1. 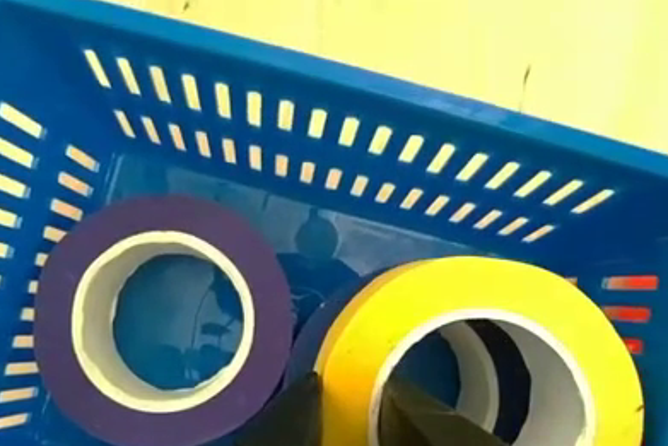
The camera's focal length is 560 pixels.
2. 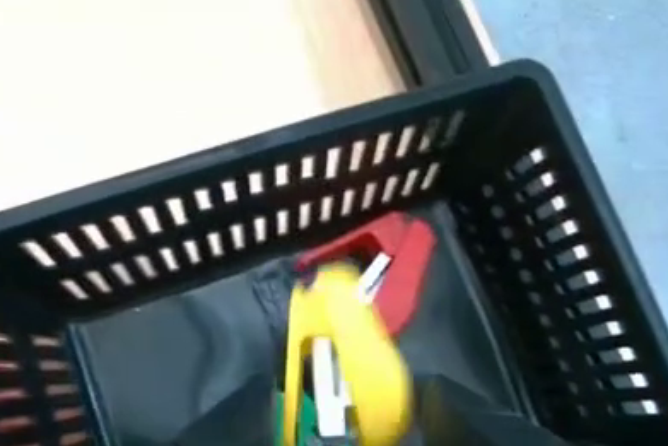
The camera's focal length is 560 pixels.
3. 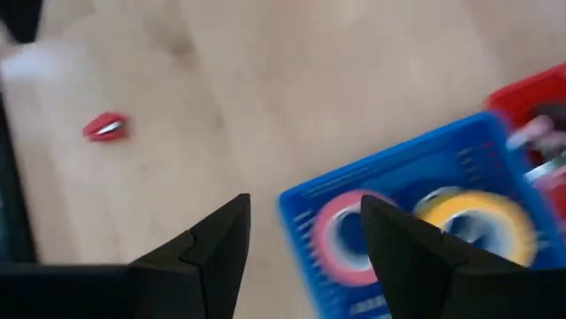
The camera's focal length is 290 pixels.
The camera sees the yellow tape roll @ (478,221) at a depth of 182 mm.
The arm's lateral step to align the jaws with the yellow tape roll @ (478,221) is 115 mm right.
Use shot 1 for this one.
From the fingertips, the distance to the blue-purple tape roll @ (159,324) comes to 69 mm.
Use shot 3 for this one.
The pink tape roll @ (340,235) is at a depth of 201 mm.
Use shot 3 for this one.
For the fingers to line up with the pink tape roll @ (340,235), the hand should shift 31 mm right.
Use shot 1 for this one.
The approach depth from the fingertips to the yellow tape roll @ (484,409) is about 19 mm.
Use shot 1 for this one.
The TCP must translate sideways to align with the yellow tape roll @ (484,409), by 33 mm right.
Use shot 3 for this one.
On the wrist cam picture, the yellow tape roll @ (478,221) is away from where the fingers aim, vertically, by 45 mm down.
